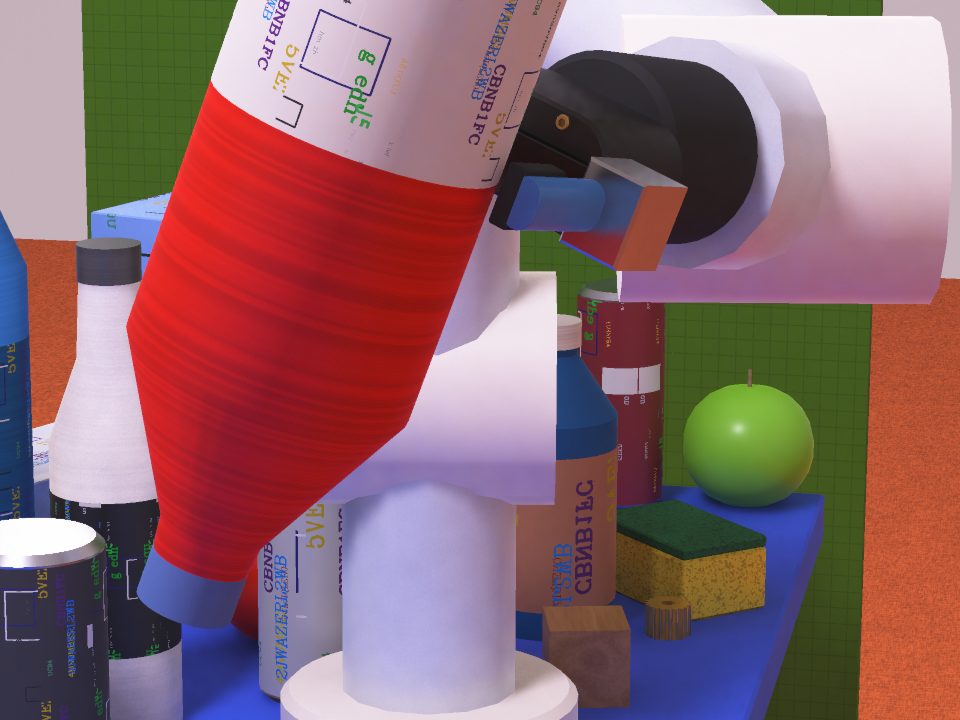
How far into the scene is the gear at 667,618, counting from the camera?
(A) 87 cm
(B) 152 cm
B

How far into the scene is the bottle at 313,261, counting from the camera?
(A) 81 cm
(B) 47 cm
A

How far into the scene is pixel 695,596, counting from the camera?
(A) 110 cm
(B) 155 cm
B

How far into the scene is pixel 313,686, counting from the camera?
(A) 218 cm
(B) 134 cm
B

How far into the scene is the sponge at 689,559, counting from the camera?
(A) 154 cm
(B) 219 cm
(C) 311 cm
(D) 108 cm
A

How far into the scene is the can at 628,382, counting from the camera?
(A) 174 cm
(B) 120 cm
A

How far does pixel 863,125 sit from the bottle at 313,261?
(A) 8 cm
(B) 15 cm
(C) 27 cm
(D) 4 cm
C

